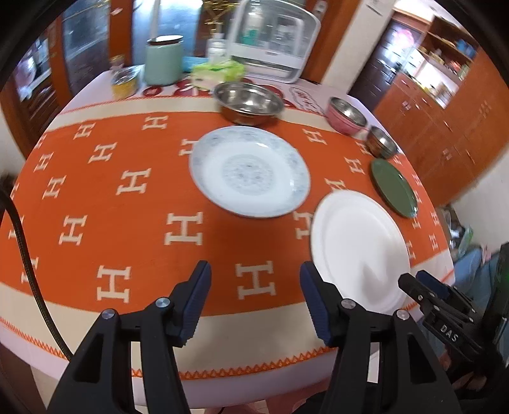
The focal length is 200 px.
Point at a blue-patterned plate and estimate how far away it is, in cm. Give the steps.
Position in the image: (250, 172)
Endpoints: (191, 151), (308, 193)
Apparent span = √((308 − 191)² + (193 − 151)²) = 124 px
Real span ≈ 18.0 cm
Depth = focal length × real span / apparent span = 200 × 18.0 / 124 = 29.0 cm
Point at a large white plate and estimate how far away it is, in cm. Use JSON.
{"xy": [359, 248], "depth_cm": 28.3}
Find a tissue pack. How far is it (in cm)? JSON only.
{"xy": [218, 72], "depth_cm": 37.3}
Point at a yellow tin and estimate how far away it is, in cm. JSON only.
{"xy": [124, 83], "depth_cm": 31.1}
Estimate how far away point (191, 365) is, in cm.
15.9
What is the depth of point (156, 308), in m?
0.068
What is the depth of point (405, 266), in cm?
27.5
